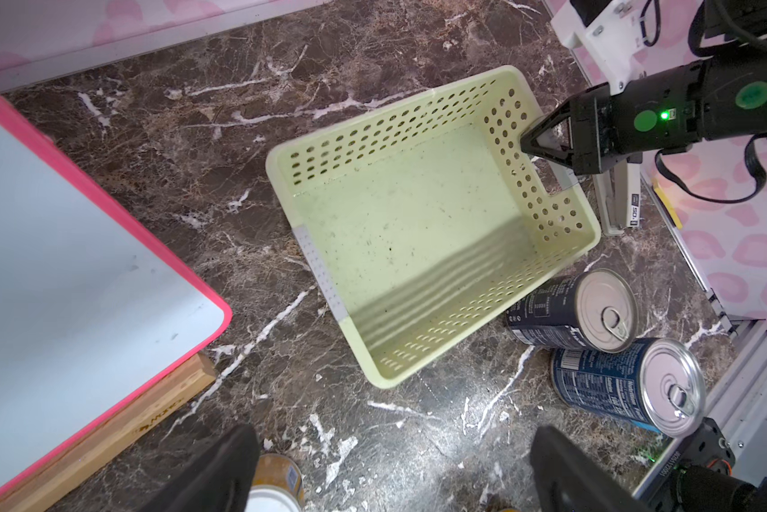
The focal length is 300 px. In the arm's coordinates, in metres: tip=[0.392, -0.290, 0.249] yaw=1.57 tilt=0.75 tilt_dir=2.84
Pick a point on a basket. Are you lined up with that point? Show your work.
Basket: pixel (421, 217)
Going straight down, the gripper lands at: (334, 376)
Offset right in the picture ~ 0.095 m
Offset up in the picture ~ 0.170 m
Picture right, in the arm's axes = (cos(yaw), sin(yaw)) = (cos(1.57), sin(1.57)) = (0.001, 1.000)
Picture up, in the arm's axes = (-sin(yaw), cos(yaw)) = (-1.000, 0.001)
Move = offset right * picture right + offset up * picture up = 0.095 * (0.001, 1.000) + 0.170 * (-1.000, 0.001) = (-0.170, 0.095) m
Goal = tip + move = (0.392, -0.290) + (-0.170, 0.095) = (0.222, -0.195) m
Length of the move = sqrt((-0.170)**2 + 0.095**2) = 0.195 m
Lined up (within 0.02 m)? 0.195 >= 0.02, so no
